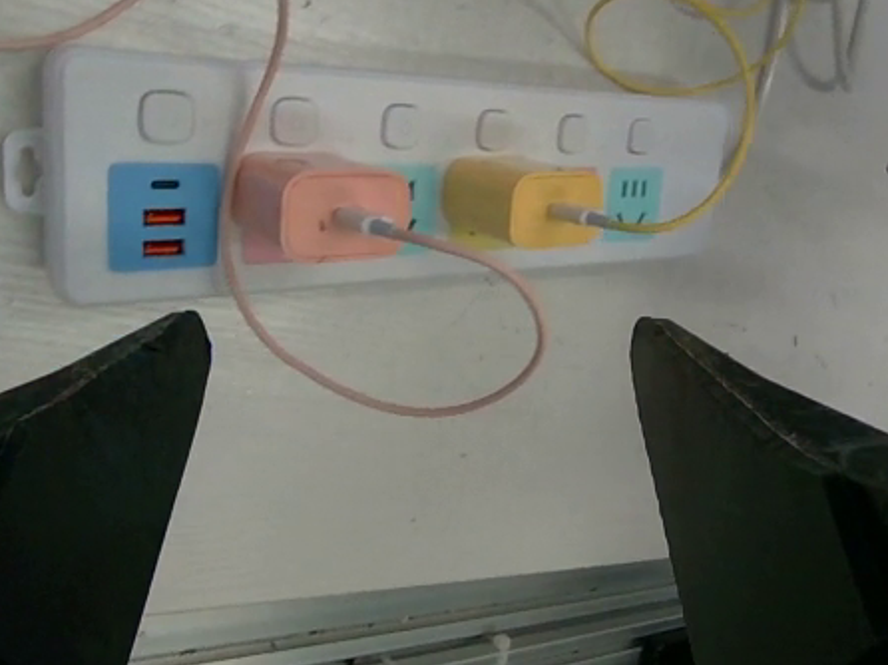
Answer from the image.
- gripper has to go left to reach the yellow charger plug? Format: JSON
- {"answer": false}
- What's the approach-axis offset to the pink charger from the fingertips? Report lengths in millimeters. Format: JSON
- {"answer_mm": 70}
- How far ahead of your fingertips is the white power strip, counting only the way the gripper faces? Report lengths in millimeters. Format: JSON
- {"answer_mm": 93}
